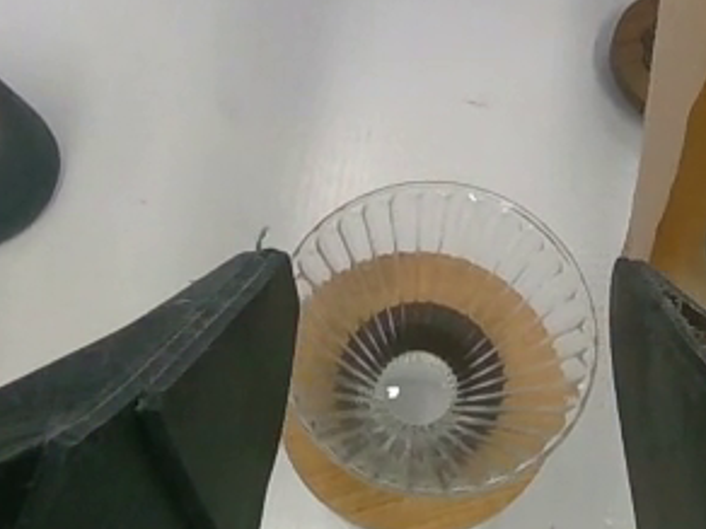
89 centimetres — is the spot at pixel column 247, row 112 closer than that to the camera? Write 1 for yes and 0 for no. 1
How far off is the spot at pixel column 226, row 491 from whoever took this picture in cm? 11.7 centimetres
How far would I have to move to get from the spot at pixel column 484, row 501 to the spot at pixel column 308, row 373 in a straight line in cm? 7.3 centimetres
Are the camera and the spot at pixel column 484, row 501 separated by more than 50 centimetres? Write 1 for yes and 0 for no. 0
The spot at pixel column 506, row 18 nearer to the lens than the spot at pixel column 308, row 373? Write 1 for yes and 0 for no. 0
